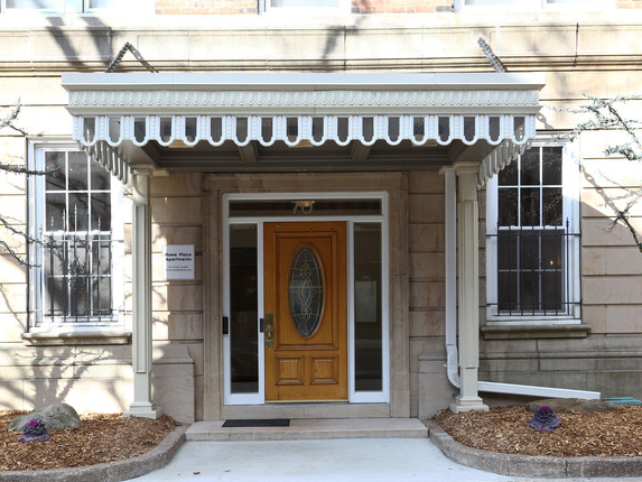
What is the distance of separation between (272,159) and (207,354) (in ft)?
8.33

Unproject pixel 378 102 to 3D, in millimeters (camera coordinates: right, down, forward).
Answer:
(520, -1260, 6594)

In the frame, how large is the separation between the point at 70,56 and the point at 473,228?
17.7ft

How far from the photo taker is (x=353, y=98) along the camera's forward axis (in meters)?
6.60

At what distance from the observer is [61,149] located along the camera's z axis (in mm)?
9235

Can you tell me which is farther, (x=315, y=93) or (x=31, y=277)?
(x=31, y=277)

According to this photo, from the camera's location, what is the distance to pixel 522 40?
914cm

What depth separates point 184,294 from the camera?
9043 mm

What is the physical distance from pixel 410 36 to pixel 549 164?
2.46m

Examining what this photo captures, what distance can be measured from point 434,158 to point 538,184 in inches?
65.7

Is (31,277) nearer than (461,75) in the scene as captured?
No

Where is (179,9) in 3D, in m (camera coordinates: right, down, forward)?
(-1.80, -2.95, 9.21)

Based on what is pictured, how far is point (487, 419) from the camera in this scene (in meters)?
7.93

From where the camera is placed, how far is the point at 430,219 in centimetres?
913

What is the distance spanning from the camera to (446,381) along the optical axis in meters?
8.91

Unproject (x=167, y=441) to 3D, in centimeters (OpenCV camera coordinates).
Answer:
(-166, 216, 780)

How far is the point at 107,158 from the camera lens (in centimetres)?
742

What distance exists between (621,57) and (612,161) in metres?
1.31

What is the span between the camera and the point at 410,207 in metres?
9.11

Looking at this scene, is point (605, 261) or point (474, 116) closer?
point (474, 116)

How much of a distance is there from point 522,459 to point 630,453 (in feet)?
3.33
